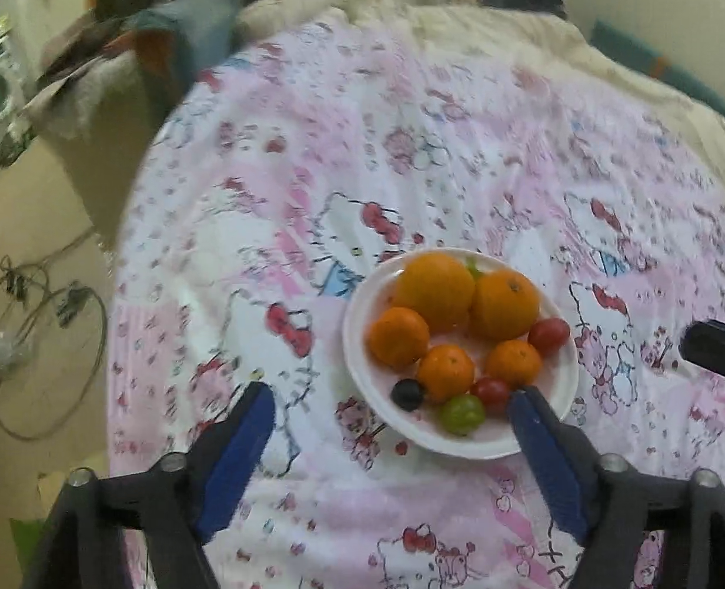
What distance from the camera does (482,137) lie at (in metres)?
0.48

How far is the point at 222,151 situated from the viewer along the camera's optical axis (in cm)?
37.6

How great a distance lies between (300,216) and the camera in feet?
1.13

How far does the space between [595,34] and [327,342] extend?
5.451ft

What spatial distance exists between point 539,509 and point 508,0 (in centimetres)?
160.9

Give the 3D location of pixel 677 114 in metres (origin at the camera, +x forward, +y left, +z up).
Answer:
(0.641, -0.886, 0.524)

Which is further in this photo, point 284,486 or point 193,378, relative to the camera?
point 193,378

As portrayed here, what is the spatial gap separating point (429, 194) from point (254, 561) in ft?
1.23

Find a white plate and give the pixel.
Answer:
[558,407]

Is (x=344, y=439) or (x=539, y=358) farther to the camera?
(x=539, y=358)

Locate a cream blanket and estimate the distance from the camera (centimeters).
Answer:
(508, 28), 92.7 centimeters

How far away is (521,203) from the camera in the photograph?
405 millimetres

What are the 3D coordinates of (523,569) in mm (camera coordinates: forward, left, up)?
(179, -107, -193)

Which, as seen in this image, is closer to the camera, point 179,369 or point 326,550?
point 326,550

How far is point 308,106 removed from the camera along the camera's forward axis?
17.53 inches

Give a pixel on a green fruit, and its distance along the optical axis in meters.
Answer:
(462,414), 0.232 meters

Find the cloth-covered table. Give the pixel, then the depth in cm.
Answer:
[331,151], 41.4 cm

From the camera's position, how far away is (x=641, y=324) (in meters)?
0.31

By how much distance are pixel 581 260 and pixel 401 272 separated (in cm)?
21.9

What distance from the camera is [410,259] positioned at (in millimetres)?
324

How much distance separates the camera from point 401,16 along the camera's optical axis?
74.8 centimetres
